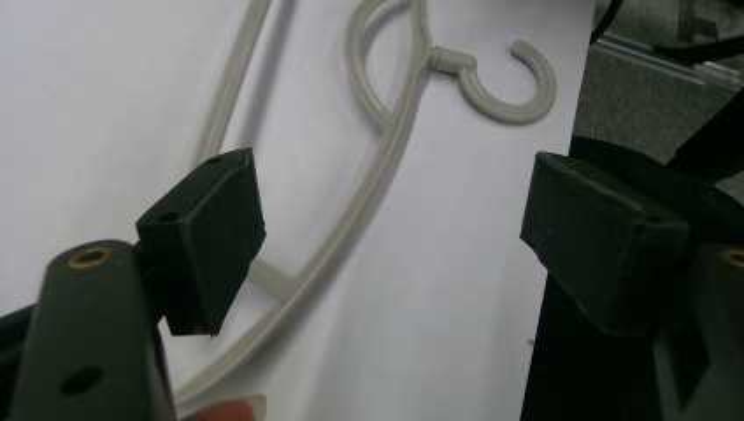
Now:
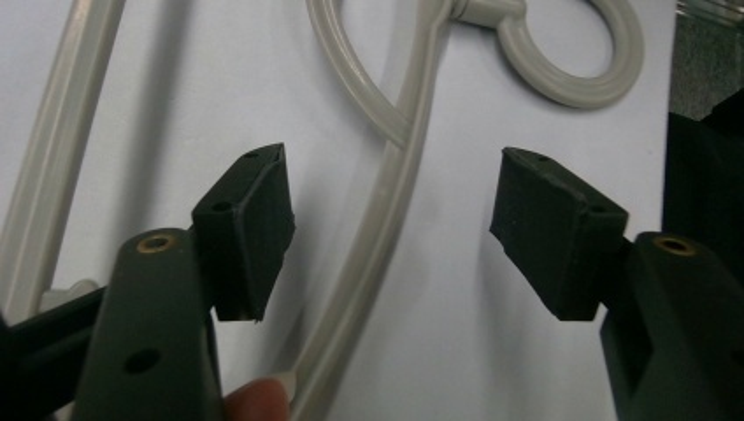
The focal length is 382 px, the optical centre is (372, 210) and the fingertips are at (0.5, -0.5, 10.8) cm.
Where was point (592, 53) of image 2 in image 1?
[524, 90]
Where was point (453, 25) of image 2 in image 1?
[432, 73]
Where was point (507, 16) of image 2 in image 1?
[464, 67]
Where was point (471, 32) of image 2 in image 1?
[443, 77]
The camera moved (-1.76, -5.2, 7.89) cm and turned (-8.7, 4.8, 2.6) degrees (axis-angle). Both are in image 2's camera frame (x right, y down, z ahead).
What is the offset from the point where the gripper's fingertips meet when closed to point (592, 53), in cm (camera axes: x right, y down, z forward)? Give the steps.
In image 1: (524, 90)
Lens distortion: small
With the camera's turn undone = (524, 90) rotated by (8.7, -4.8, -2.6) degrees = (489, 21)
Parallax in x = 489 − 592 = -103 px
Pixels from centre = 489 − 372 = 117 px
Depth = (focal length × move right − pixels from centre × move ahead) / parallax = (382 × (-1.76) − 117 × 7.89) / (-103) = (-672.32 − 923.13) / (-103) = -1595.45 / (-103) = 15.5 cm
Right of the camera = (x − centre x) × depth / focal length = (592 − 372) × 15.5 / 382 = 8.9 cm
Down from the camera = (y − centre y) × depth / focal length = (53 − 210) × 15.5 / 382 = -6.4 cm
Offset = (right, down, depth) − fingertips = (8.9, -6.4, 15.5) − (0.5, -0.5, 10.8) = (8.4, -5.9, 4.7) cm
Would the fingertips close on that exact spot? no
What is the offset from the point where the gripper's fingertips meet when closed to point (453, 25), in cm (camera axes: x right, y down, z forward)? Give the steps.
In image 1: (432, 73)
Lens distortion: small
With the camera's turn undone = (432, 73) rotated by (8.7, -4.8, -2.6) degrees = (395, 3)
Parallax in x = 395 − 453 = -58 px
Pixels from centre = 395 − 372 = 23 px
Depth = (focal length × move right − pixels from centre × move ahead) / parallax = (382 × (-1.76) − 23 × 7.89) / (-58) = (-672.32 − 181.47) / (-58) = -853.79 / (-58) = 14.7 cm
Right of the camera = (x − centre x) × depth / focal length = (453 − 372) × 14.7 / 382 = 3.1 cm
Down from the camera = (y − centre y) × depth / focal length = (25 − 210) × 14.7 / 382 = -7.1 cm
Offset = (right, down, depth) − fingertips = (3.1, -7.1, 14.7) − (0.5, -0.5, 10.8) = (2.6, -6.6, 3.9) cm
Would the fingertips close on that exact spot? no
